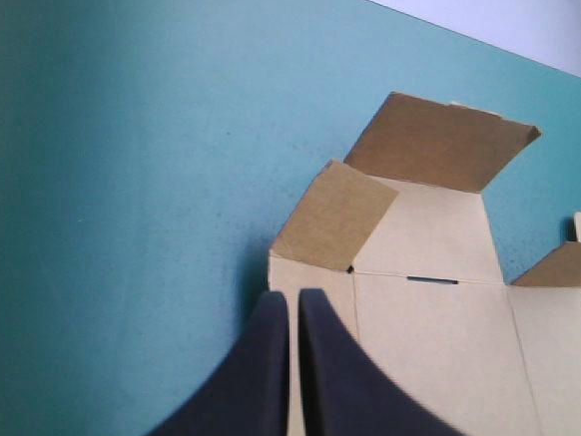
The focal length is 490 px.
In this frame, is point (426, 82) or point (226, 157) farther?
point (426, 82)

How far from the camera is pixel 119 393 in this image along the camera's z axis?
0.334 metres

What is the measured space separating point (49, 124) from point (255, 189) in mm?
170

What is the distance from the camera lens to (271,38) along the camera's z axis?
1.674ft

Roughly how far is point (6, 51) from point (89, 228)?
0.161 meters

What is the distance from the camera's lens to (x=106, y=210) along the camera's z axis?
14.70 inches

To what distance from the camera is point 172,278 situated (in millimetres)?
374

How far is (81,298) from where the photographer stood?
345 mm

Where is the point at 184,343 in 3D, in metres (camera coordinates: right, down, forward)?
(-0.077, 0.091, 0.362)

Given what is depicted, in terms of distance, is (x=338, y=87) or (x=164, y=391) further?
(x=338, y=87)

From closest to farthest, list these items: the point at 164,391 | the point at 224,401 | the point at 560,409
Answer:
the point at 224,401, the point at 164,391, the point at 560,409

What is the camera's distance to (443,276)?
0.480 m

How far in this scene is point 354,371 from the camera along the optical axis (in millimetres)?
82

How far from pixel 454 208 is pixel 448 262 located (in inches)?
2.58

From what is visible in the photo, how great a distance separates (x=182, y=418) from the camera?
0.230 ft

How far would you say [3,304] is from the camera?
12.78 inches

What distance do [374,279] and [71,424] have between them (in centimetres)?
26.0

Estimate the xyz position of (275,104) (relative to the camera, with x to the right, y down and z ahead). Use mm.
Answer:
(-15, -112, 480)

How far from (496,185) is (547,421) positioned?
0.816ft

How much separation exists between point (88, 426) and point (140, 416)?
1.25 inches

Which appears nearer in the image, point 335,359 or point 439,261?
point 335,359

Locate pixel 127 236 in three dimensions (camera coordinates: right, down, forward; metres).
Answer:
(-0.123, 0.014, 0.373)

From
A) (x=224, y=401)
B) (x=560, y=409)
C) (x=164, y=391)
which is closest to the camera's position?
(x=224, y=401)
